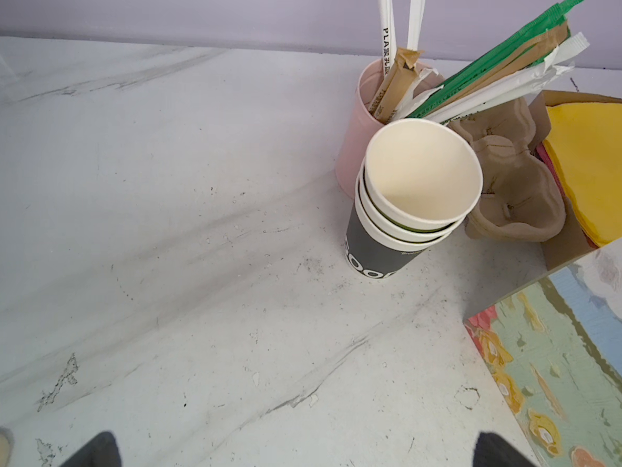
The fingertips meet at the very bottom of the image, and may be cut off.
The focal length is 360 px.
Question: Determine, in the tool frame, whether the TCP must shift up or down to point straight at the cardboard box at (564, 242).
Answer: down

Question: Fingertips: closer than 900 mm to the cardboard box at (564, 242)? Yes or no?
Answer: yes

